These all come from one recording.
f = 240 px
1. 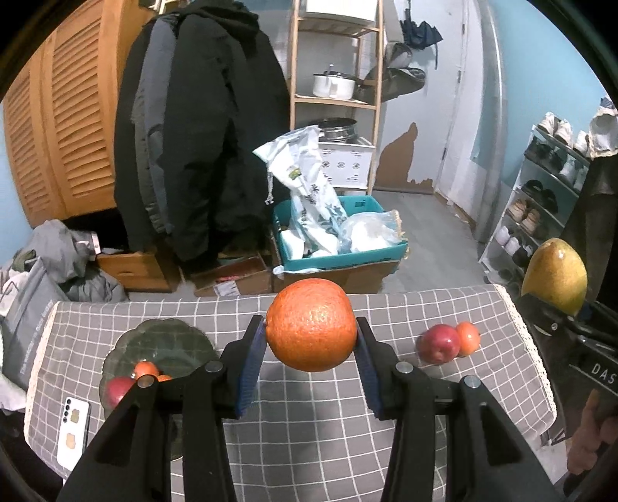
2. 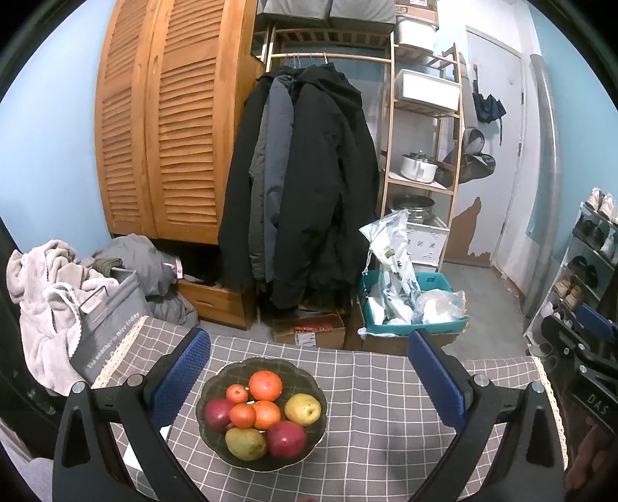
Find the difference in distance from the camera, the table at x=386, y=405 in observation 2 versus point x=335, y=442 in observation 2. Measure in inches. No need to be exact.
Just about 3in.

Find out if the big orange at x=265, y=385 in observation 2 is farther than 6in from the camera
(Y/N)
Y

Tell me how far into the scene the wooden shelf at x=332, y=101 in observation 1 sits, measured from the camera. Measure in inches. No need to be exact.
About 25in from the camera.

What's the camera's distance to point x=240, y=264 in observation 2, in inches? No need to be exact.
Roughly 29in from the viewpoint.

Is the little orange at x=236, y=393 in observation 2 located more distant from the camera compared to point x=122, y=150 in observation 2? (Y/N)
N

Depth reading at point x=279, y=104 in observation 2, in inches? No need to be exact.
22in.

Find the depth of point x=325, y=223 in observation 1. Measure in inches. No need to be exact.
About 25in.

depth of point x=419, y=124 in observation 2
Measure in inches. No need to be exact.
That's 35in.

